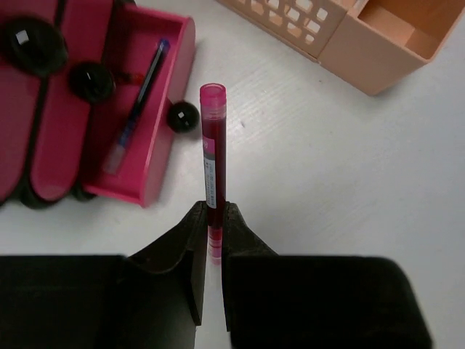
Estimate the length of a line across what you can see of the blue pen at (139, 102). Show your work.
Physical span ~ 14.1 cm
Edge pixels: (108, 173), (168, 41)
Span in the image = sqrt((168 - 108)**2 + (173 - 41)**2) = 145 px
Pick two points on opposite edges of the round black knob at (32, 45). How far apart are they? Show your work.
Physical span ~ 2.8 cm
Edge pixels: (21, 69), (45, 21)
Span in the image = sqrt((45 - 21)**2 + (69 - 21)**2) = 54 px
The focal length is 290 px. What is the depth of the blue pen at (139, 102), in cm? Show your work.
Depth = focal length * physical span / span in the image = 290 * 14.1 / 145 = 28.2 cm
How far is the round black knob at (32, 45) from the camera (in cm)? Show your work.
Depth = focal length * physical span / span in the image = 290 * 2.8 / 54 = 15.0 cm
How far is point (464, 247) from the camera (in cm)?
28.4
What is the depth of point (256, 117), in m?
0.293
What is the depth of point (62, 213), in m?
0.302
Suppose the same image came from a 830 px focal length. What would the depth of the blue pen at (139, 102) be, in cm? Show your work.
Depth = focal length * physical span / span in the image = 830 * 14.1 / 145 = 80.7 cm
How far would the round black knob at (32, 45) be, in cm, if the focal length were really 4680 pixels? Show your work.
Depth = focal length * physical span / span in the image = 4680 * 2.8 / 54 = 242.7 cm
